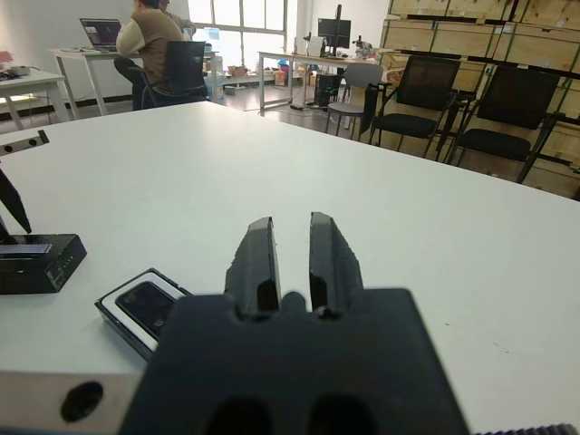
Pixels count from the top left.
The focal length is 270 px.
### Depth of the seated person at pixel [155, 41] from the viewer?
Estimated at 1.91 meters.

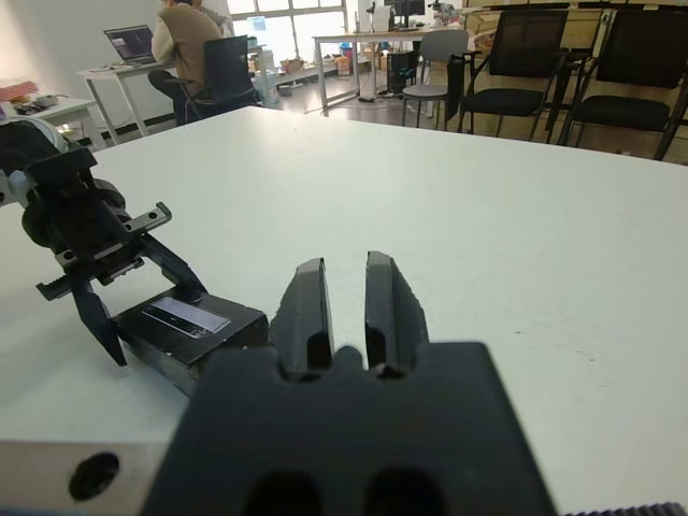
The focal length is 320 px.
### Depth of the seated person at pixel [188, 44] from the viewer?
Estimated at 1.95 meters.

